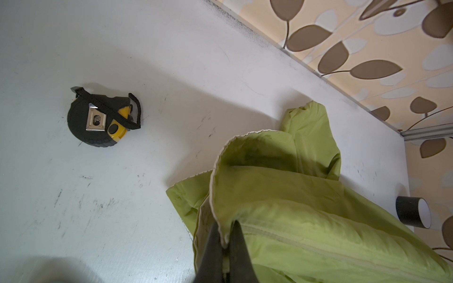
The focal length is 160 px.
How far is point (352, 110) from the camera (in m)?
0.512
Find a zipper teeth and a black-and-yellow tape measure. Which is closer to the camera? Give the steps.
Zipper teeth: at (390, 271), depth ≈ 17.4 cm
Black-and-yellow tape measure: at (99, 118), depth ≈ 19.8 cm
Compare the depths: 17.4 < 19.8
Closer: zipper teeth
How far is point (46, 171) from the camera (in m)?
0.194
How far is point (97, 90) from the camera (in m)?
0.229
